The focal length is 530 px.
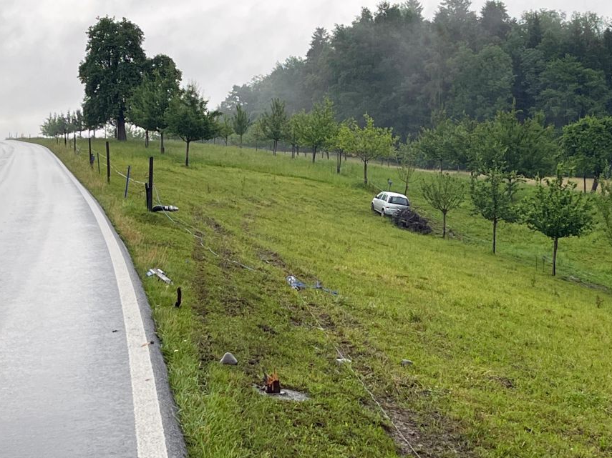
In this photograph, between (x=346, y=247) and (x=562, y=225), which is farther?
(x=562, y=225)

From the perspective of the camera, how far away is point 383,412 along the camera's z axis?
580 cm

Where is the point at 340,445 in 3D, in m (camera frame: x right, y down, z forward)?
(0.31, 1.93, 4.69)

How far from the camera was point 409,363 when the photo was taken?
796cm

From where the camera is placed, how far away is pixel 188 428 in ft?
13.7

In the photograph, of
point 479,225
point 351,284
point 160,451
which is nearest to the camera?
point 160,451

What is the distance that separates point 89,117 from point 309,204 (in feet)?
123

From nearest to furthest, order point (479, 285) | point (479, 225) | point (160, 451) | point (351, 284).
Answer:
1. point (160, 451)
2. point (351, 284)
3. point (479, 285)
4. point (479, 225)

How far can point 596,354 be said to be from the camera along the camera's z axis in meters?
11.0

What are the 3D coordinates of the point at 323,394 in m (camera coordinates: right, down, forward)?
(0.19, 1.80, 5.72)

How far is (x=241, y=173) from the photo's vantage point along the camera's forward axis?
131 ft

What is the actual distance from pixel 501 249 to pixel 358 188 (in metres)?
15.5

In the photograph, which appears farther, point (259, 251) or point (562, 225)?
point (562, 225)

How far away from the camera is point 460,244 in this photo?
2881cm

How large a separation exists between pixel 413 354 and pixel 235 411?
15.1ft

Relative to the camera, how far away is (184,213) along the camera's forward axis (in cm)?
1774

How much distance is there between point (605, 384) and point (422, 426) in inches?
193

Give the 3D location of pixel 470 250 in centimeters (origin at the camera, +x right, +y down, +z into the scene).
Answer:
(849, 111, 2714)

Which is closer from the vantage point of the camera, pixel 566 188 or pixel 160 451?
pixel 160 451

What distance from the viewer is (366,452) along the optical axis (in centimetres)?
473

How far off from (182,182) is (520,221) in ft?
64.1

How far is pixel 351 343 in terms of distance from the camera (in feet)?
27.2

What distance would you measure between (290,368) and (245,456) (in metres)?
2.38
